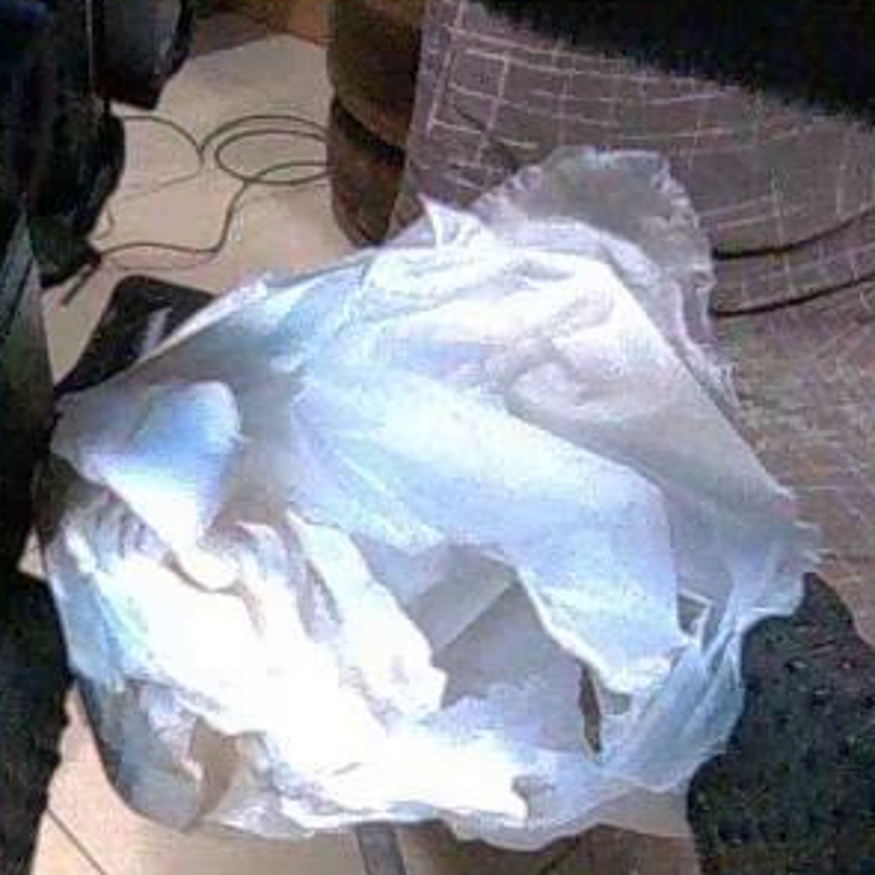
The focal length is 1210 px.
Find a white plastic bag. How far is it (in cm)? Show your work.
Location: (425, 538)
Opposite edges: (86, 680), (746, 447)
Size in pixels = √((746 − 86)² + (680 − 447)²) = 700 px
True size ≈ 5.2 cm
Depth = focal length × true size / size in pixels = 1210 × 5.2 / 700 = 9.0 cm
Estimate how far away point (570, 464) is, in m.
0.089
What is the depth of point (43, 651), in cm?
8.8
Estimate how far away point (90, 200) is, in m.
0.102
